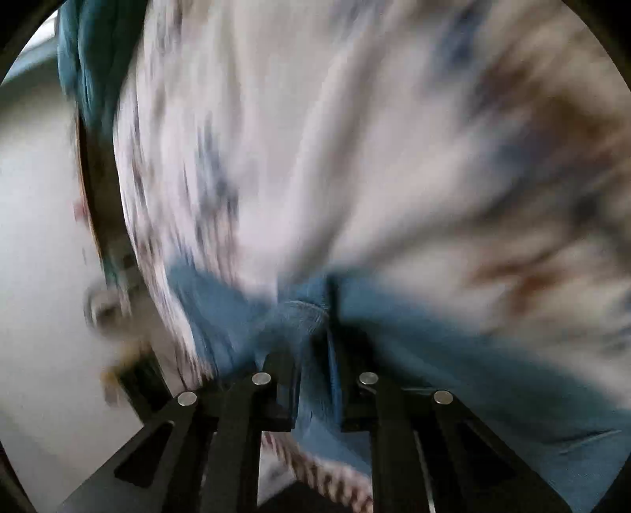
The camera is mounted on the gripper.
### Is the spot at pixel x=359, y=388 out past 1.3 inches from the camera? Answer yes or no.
Yes.

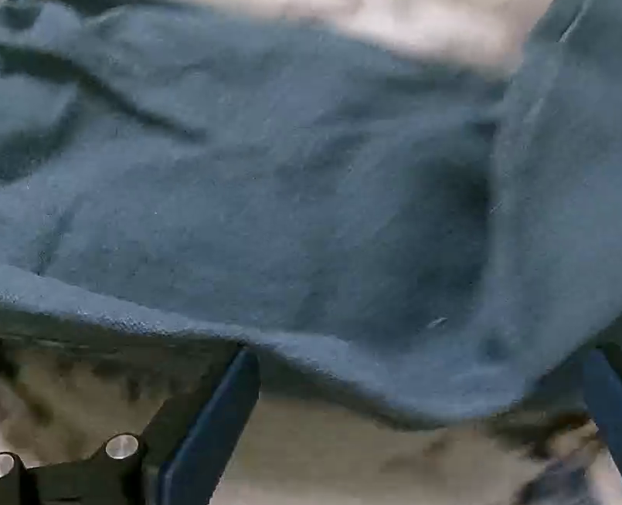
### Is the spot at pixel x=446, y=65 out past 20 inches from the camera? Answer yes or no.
No.

